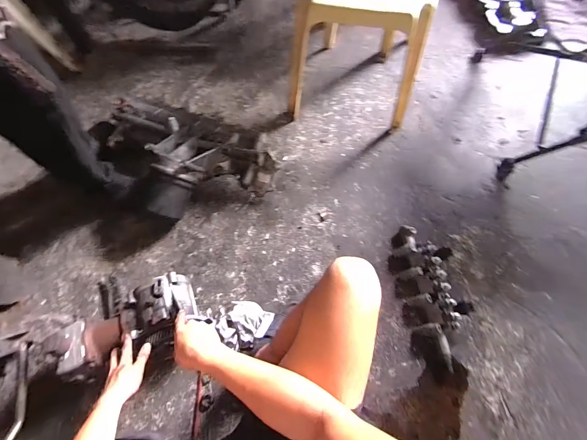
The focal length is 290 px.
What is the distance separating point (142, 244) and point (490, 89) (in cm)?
155.1

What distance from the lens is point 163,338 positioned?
0.69m

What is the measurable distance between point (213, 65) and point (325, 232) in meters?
0.94

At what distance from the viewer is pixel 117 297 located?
89.1 centimetres

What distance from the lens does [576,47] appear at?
766 mm

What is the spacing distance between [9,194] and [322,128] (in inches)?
45.77

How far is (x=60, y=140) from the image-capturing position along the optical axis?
76.7cm

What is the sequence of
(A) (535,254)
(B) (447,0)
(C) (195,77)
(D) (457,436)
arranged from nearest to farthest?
(D) (457,436)
(A) (535,254)
(C) (195,77)
(B) (447,0)

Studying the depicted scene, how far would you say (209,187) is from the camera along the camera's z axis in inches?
41.57

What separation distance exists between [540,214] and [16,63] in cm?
146.0

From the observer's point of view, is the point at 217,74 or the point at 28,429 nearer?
the point at 28,429

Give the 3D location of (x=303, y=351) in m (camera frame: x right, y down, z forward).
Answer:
(0.016, 0.221, 0.495)

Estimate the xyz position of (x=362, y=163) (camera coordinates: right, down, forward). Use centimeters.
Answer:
(25.7, -20.8, 108.8)

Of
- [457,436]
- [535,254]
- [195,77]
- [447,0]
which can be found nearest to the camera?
[457,436]

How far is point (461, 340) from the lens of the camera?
83.1 cm

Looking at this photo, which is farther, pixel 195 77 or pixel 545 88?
pixel 195 77

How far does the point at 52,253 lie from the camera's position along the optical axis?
3.189 feet

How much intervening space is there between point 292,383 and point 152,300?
0.47m

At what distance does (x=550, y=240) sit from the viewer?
1.00 metres

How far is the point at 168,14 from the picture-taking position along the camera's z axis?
1.42m

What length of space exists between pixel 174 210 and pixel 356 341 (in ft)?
2.28

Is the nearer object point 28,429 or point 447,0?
point 28,429

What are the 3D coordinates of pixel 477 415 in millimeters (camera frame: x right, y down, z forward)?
(478, 507, 764)
